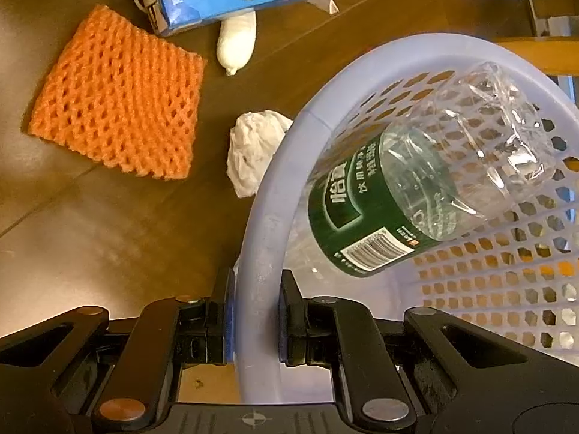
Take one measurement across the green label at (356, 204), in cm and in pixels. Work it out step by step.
Physical size ≈ 4.9 cm
Opposite edges: (336, 166), (389, 265)
Size in the image = √((389 − 336)² + (265 − 166)²) = 112 px
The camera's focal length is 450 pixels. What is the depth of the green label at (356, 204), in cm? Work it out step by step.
Distance = focal length × physical size / size in the image = 450 × 4.9 / 112 = 19.7 cm
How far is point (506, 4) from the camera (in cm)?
64.1
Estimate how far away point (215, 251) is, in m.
0.320
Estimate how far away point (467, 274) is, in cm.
24.3
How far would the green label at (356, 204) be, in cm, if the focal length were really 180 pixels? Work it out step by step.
Distance = focal length × physical size / size in the image = 180 × 4.9 / 112 = 7.9 cm
